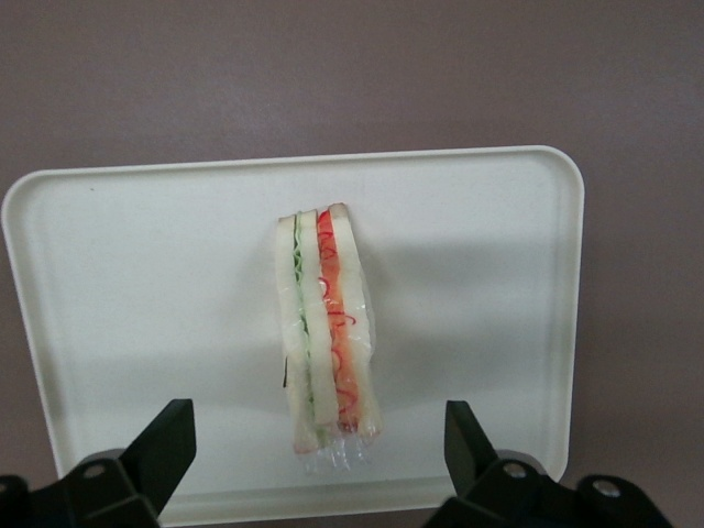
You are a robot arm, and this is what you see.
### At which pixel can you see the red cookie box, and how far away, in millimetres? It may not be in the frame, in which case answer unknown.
unknown

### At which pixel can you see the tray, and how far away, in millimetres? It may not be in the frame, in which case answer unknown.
column 143, row 275, 292 millimetres

